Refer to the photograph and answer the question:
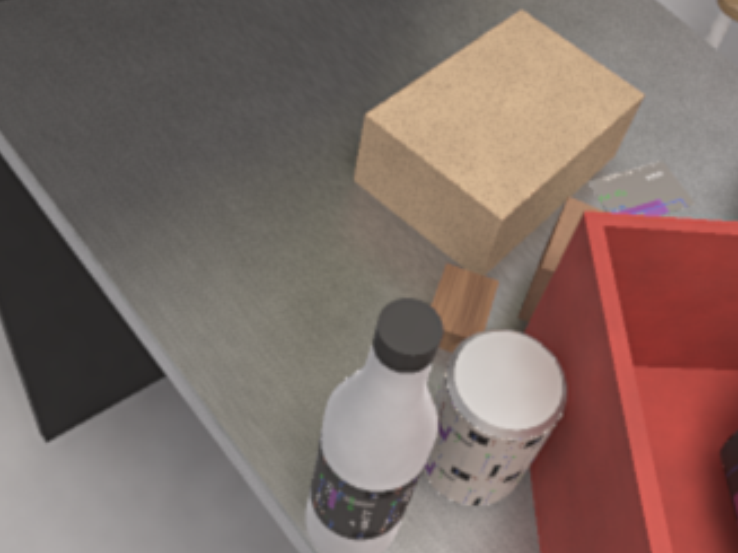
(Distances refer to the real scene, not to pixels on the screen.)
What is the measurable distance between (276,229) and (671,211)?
34.2 centimetres

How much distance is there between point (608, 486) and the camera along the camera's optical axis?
1.612ft

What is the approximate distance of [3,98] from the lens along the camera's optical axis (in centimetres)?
77.0

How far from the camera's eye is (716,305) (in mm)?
624

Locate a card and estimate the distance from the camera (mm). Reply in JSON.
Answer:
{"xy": [642, 190], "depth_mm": 802}

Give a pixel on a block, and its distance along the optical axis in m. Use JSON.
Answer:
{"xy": [463, 305], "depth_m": 0.678}

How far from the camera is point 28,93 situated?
77.6 cm

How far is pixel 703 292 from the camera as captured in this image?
610 millimetres

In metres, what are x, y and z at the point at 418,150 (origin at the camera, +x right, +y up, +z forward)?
(0.038, 0.094, 0.689)

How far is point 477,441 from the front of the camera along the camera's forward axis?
0.542 m

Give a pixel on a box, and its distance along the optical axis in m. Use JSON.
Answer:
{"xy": [495, 141], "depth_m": 0.705}

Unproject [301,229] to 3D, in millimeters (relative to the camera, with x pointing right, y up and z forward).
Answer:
(-51, 37, 732)

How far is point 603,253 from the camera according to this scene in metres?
0.534

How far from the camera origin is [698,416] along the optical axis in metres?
0.674

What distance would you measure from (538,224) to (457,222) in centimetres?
9.4
